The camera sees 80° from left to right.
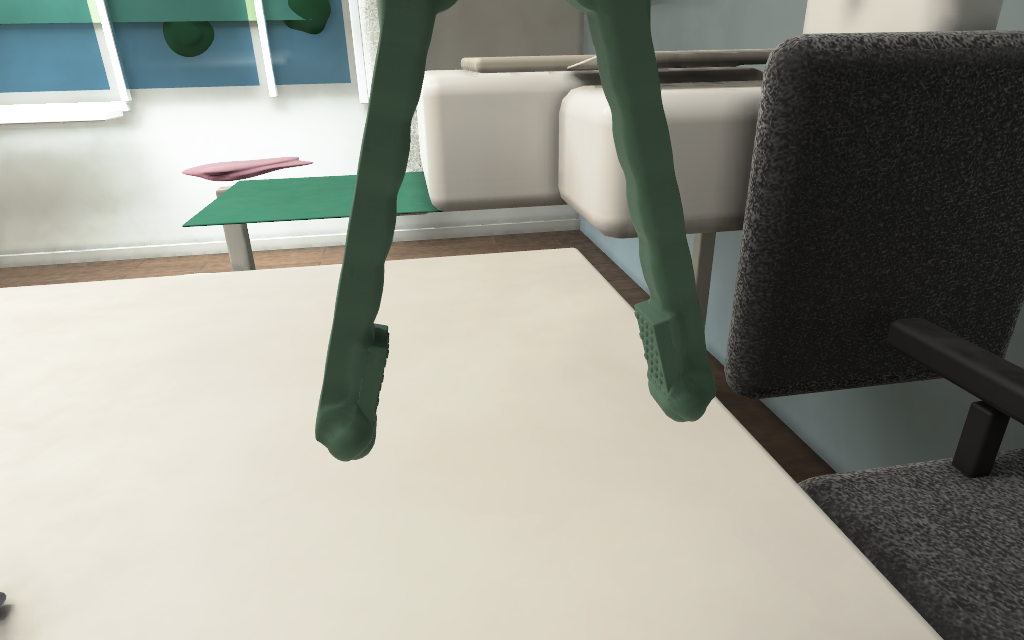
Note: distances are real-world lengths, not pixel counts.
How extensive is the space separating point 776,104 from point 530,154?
1.324 ft

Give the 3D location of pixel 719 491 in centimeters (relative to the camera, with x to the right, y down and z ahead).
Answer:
(12.8, 10.6, 37.7)

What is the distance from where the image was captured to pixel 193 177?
3.420 m

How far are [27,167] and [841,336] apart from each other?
3.965 m

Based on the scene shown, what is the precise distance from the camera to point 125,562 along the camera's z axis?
33.3 centimetres

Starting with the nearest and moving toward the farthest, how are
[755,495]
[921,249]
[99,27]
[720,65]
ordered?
[755,495] < [921,249] < [720,65] < [99,27]

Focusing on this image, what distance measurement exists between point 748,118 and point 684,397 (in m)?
0.729

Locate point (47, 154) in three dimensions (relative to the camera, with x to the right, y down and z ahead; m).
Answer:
(-2.469, -0.880, 3.254)

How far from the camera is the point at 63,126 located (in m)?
3.216

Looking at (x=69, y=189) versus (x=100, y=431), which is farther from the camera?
(x=69, y=189)

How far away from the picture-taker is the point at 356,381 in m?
0.183

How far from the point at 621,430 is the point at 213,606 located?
0.272m

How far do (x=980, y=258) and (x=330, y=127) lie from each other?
127.37 inches

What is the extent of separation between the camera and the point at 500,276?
75.0 centimetres

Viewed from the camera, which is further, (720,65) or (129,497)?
(720,65)

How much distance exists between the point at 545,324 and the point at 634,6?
46.6cm

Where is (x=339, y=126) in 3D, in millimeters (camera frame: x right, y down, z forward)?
(-971, -1089, 3446)

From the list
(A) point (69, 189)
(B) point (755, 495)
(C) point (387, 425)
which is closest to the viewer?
(B) point (755, 495)

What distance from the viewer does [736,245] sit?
6.652 ft

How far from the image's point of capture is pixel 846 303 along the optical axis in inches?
33.43

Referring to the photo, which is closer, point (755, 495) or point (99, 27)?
point (755, 495)

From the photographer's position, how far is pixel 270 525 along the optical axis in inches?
14.08

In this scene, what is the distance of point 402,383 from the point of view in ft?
1.673
